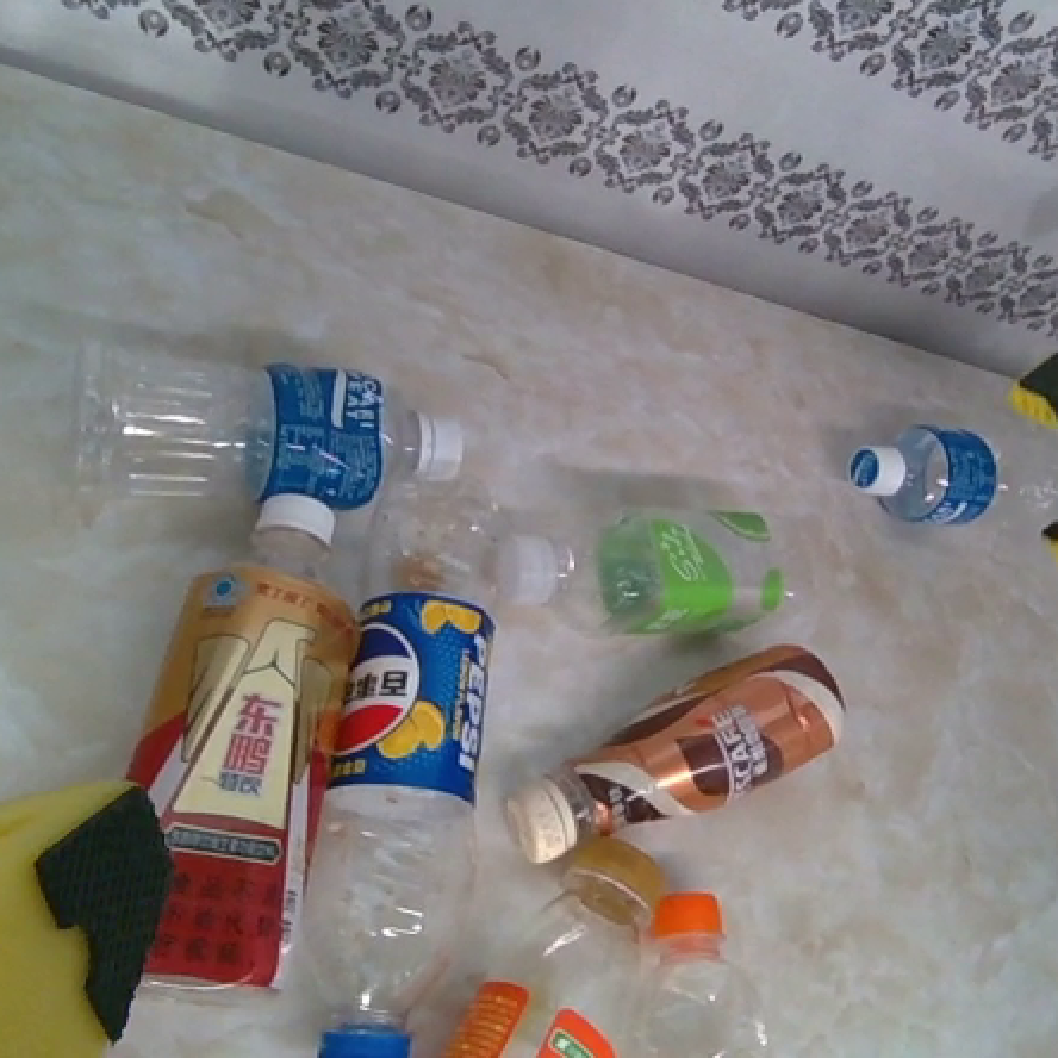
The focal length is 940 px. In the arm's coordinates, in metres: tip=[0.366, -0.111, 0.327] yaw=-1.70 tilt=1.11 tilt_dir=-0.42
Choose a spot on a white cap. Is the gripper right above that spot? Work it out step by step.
White cap: at (539, 808)
Going straight down, the gripper lands at: (194, 1006)
Gap right in the image ≈ 0.122 m
Gap up in the image ≈ 0.080 m
Image right, in the arm's axes = (cos(yaw), sin(yaw)) = (cos(-1.70), sin(-1.70)) = (-0.129, -0.992)
Image up, in the arm's axes = (-sin(yaw), cos(yaw)) = (0.992, -0.129)
Move = gap right × image right + gap up × image up = 0.122 × (-0.129, -0.992) + 0.080 × (0.992, -0.129) = (0.064, -0.131) m
New position = tip + move = (0.366, -0.111) + (0.064, -0.131) = (0.430, -0.242) m
Distance to move = √(0.064² + (-0.131)²) = 0.146 m
Lined up (within 0.02 m)? 0.146 ≥ 0.02, so no
